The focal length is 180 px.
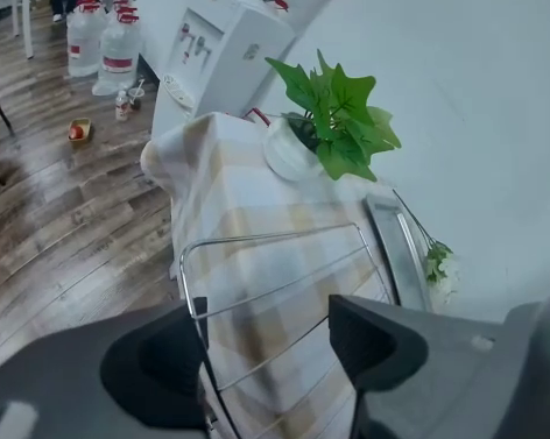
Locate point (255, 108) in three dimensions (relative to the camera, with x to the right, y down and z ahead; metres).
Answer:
(-0.076, -0.453, 0.643)

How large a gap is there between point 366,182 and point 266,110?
0.583m

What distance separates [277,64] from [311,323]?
0.616ft

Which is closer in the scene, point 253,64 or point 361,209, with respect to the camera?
point 361,209

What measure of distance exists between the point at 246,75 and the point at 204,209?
0.633m

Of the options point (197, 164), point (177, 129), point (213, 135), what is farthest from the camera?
point (197, 164)

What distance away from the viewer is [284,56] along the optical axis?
530mm

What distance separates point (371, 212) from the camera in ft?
0.810

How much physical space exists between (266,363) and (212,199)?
0.130m

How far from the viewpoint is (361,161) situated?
11.9 cm

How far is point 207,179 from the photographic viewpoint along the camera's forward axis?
159 mm

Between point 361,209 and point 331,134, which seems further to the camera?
point 361,209

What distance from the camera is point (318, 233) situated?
0.166 m

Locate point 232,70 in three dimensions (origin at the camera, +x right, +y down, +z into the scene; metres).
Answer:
(-0.139, -0.501, 0.471)

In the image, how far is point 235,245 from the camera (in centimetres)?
11.4

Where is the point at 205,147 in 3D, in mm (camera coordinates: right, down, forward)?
(-73, -76, 170)

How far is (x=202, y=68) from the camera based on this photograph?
456 millimetres

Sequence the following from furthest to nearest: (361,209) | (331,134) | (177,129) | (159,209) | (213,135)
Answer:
(159,209), (361,209), (177,129), (213,135), (331,134)

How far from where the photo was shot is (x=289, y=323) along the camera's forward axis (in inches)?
4.38

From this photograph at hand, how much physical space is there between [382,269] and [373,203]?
10.3cm

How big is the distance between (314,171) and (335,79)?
0.073 meters

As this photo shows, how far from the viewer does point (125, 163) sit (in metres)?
0.699

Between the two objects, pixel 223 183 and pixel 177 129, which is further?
pixel 177 129
